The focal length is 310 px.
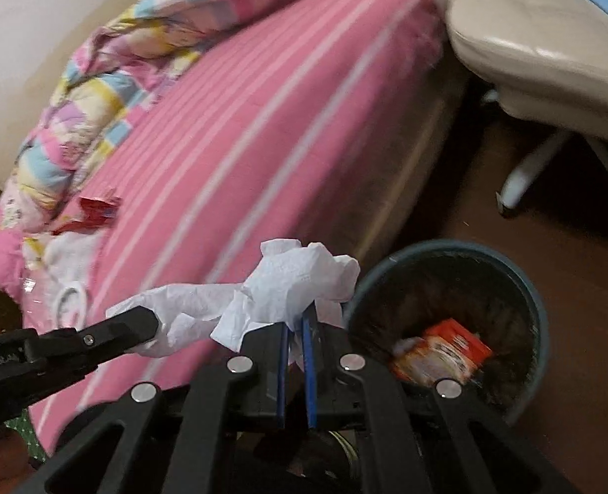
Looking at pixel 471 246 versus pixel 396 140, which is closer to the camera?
pixel 471 246

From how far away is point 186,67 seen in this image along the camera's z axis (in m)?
0.675

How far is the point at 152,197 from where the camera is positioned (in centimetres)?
38.8

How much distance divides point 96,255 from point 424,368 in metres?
0.595

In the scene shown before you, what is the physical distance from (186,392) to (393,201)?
0.477m

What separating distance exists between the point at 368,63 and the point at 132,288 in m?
0.447

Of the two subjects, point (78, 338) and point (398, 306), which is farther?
point (398, 306)

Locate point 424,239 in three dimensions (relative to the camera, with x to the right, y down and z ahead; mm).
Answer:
(291, -16, 699)

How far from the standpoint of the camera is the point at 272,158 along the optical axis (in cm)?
36.0

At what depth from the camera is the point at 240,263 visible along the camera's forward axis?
1.135ft

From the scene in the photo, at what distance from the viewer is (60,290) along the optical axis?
14.62 inches

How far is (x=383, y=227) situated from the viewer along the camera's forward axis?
1.622 ft

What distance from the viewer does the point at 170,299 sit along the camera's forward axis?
0.151 meters

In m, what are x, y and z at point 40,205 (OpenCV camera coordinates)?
(-0.753, -0.108, 0.630)

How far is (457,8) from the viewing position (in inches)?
11.96

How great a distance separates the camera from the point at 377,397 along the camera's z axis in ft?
0.220

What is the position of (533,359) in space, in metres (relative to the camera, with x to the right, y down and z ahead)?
(0.266, 0.134, 0.265)

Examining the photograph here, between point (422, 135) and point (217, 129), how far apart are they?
0.369 metres

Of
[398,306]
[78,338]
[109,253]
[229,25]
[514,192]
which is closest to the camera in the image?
[78,338]

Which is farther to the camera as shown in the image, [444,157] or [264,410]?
[444,157]

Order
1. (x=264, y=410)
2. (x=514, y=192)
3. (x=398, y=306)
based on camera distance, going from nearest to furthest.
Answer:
1. (x=264, y=410)
2. (x=398, y=306)
3. (x=514, y=192)

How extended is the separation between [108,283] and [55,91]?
818 millimetres

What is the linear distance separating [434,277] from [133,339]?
0.395m
